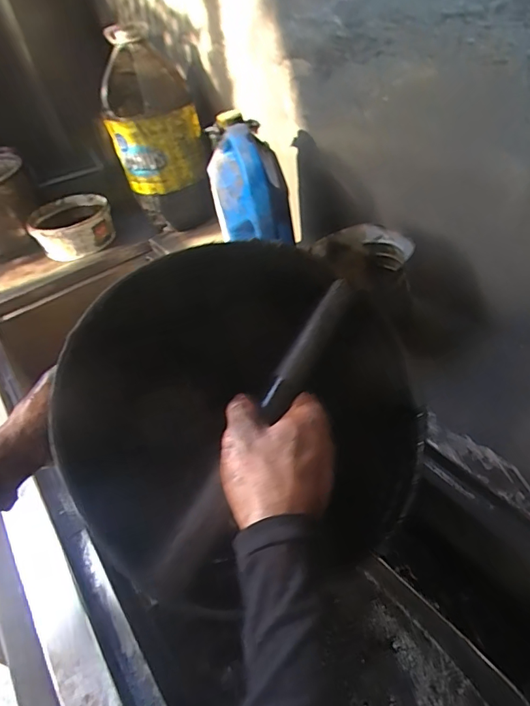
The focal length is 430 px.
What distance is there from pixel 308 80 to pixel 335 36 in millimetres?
104

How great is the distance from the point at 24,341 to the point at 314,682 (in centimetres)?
98.9

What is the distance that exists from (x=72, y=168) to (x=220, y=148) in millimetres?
754

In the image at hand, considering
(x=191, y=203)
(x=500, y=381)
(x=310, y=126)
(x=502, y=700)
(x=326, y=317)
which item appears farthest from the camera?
(x=191, y=203)

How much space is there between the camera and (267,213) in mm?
717

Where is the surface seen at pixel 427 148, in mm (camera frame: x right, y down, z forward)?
(240, -302, 634)

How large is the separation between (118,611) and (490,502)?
0.460m

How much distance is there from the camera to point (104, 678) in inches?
17.05

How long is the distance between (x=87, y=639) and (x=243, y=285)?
0.416 metres

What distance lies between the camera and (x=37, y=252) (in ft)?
3.718

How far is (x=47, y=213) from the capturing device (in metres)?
1.159

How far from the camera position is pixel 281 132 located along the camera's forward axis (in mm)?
868

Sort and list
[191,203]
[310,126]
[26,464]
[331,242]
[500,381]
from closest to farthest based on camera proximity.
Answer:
[26,464], [500,381], [331,242], [310,126], [191,203]

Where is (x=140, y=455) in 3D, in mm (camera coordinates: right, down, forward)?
(-186, 154, 654)

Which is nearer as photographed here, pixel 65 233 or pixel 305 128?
pixel 305 128

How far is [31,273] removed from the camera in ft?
3.533

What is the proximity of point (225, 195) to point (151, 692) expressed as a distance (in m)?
0.669

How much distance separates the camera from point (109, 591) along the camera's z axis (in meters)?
0.526

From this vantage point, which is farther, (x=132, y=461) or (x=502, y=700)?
(x=132, y=461)

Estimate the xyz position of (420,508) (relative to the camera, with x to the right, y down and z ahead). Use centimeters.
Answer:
(23.4, 23.5, 65.0)

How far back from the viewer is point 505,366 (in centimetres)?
62.3

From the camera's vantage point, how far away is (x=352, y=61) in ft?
2.135
